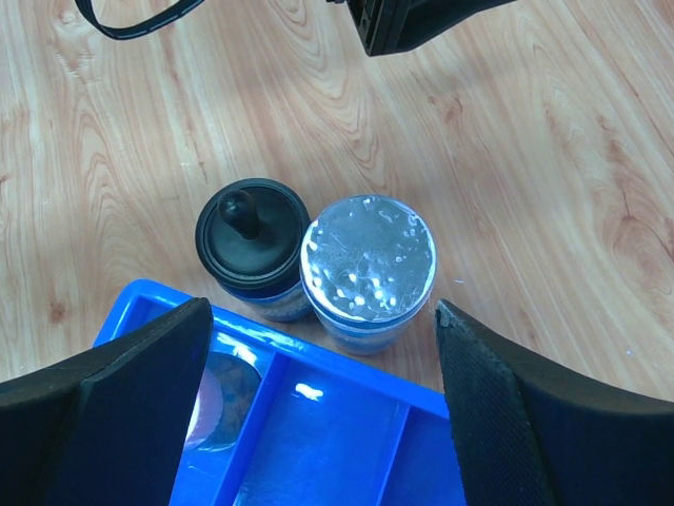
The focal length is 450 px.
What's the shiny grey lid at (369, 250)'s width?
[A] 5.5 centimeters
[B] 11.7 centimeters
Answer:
A
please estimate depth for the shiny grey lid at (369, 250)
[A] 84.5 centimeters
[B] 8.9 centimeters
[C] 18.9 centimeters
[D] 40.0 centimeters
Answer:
C
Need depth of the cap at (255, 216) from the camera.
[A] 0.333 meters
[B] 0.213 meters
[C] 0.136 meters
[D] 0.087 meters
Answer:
B
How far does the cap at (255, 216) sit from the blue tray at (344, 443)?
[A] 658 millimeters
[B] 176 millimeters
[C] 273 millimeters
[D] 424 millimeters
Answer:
B
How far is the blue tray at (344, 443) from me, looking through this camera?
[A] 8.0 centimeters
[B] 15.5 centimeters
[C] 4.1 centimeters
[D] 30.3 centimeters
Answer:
D
